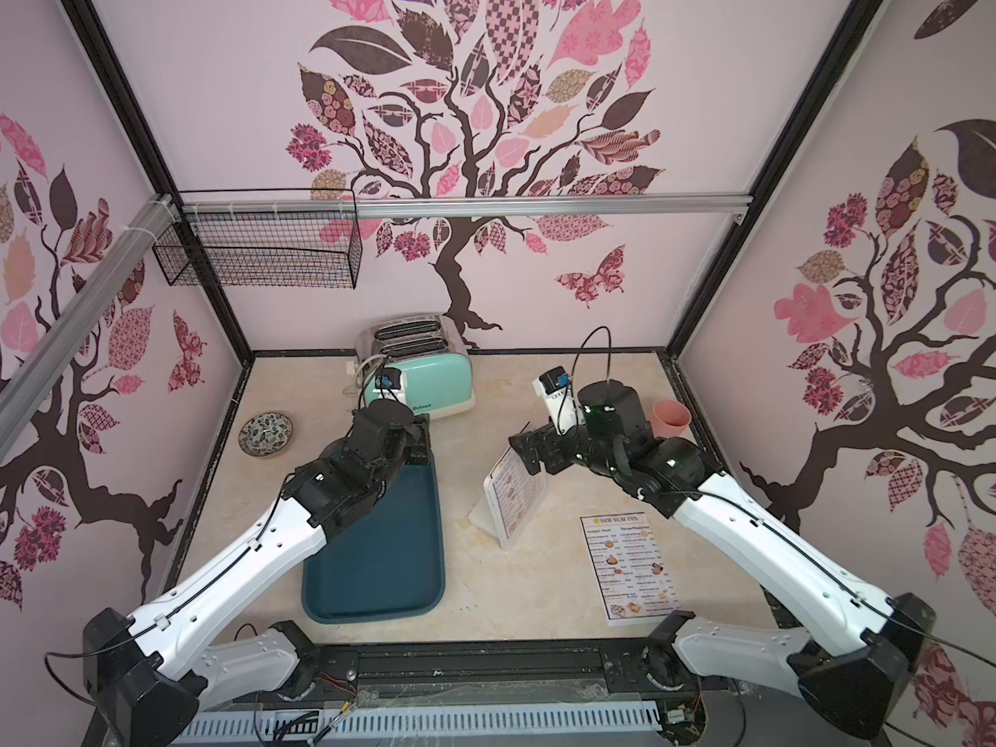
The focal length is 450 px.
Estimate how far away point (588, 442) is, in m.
0.61
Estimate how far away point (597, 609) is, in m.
0.83
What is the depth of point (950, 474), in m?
0.60
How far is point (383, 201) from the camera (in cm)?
95.0
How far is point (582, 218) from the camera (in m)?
1.00
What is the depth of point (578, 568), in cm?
87.4
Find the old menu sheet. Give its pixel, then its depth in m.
(635, 587), 0.846 m
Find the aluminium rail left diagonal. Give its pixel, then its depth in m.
(61, 336), 0.643 m
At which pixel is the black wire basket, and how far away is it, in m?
(239, 234), 0.956 m
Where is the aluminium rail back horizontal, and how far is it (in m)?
(337, 209), 0.924 m
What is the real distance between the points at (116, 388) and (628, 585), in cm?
98.9
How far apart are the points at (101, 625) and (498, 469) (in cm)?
54.5
